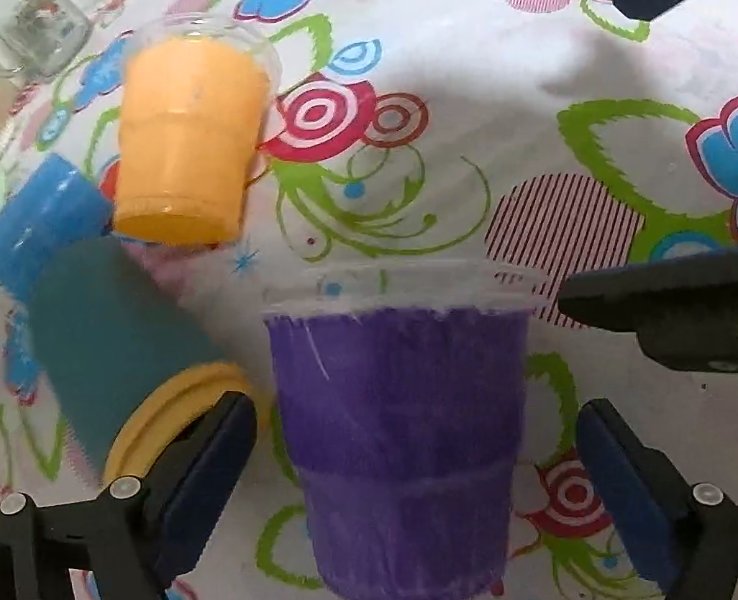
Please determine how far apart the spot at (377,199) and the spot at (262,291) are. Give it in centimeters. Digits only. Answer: 5.9
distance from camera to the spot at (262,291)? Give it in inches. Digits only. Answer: 6.8
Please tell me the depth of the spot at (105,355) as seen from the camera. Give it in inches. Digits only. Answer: 5.0
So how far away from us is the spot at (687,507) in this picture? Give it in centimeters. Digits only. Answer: 6.0
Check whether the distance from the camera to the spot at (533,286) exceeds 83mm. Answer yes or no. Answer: yes
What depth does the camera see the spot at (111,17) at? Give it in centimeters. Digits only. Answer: 32.1
